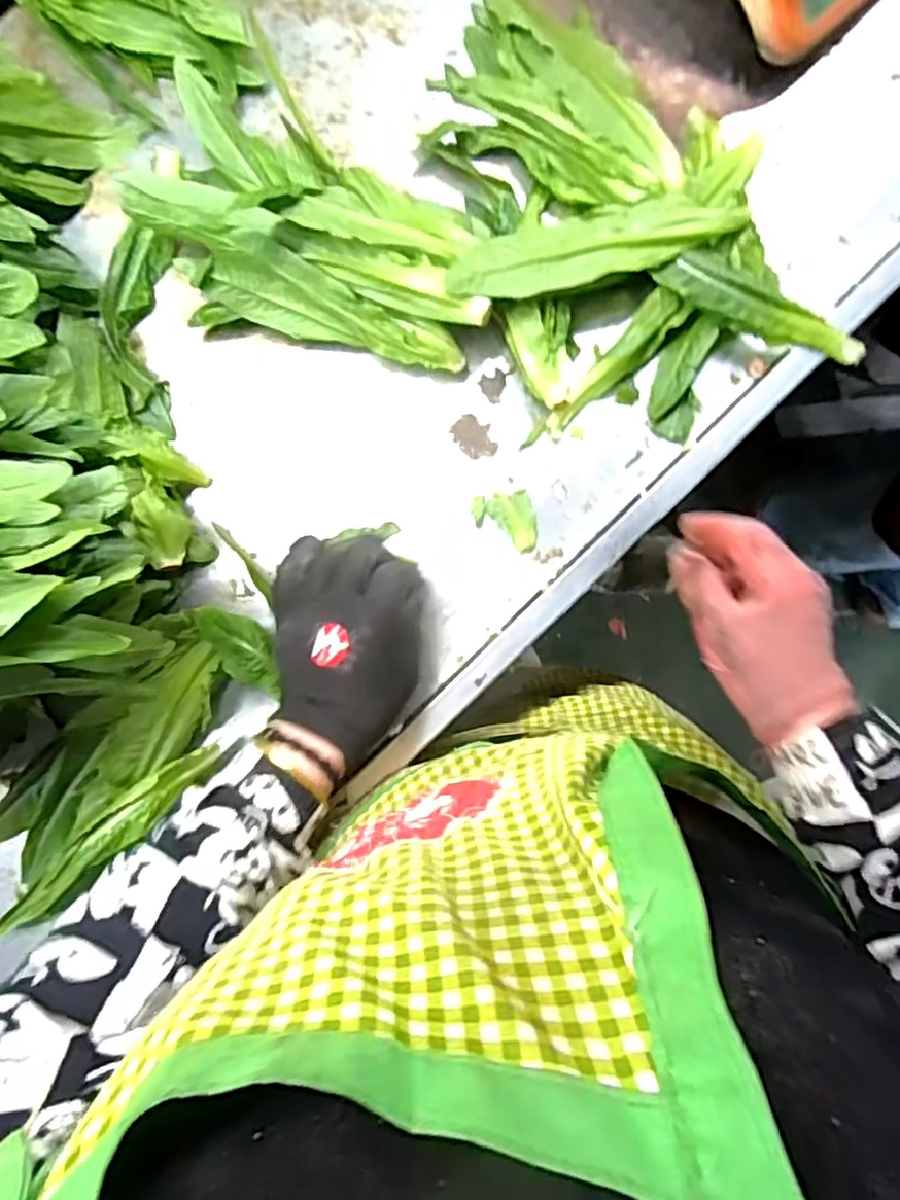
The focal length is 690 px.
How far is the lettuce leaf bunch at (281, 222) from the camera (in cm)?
47.7
